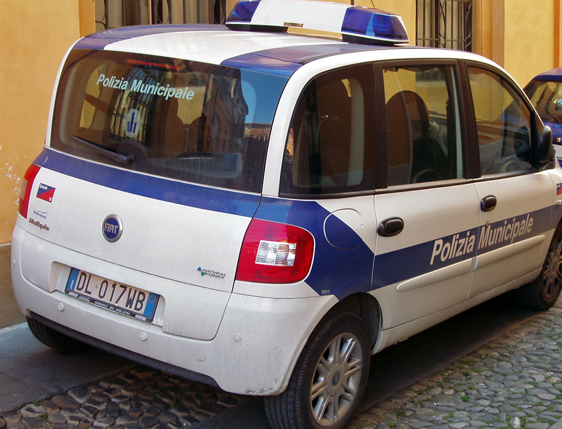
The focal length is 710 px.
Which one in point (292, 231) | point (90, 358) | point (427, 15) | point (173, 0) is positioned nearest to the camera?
point (292, 231)

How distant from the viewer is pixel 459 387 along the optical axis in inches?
159

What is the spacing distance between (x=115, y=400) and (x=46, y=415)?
0.35 m

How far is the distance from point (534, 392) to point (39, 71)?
3.80 m

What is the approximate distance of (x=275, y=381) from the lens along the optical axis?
301cm

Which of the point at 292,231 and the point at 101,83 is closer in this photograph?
the point at 292,231

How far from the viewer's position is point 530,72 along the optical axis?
41.3 feet

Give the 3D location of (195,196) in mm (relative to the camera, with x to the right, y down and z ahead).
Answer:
(-372, -77, 3090)

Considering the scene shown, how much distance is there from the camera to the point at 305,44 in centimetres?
357

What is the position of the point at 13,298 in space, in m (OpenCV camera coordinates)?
(-1.76, 0.55, 4.70)

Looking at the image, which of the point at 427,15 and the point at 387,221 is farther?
the point at 427,15

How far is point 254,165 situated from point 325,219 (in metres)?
0.39

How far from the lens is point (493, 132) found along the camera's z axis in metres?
4.43

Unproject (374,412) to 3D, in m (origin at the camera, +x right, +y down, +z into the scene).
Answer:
(0.49, 1.04, 3.70)

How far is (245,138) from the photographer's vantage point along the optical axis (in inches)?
121

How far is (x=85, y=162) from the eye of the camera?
3481mm

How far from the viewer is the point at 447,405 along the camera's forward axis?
3808 mm

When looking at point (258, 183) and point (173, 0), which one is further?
point (173, 0)

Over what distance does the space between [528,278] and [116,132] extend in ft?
10.2

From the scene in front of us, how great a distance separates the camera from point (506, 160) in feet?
14.8

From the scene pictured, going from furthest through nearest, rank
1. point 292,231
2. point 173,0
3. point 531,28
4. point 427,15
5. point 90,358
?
1. point 531,28
2. point 427,15
3. point 173,0
4. point 90,358
5. point 292,231

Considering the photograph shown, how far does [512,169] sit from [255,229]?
7.50 feet

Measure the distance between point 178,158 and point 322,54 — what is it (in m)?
0.83
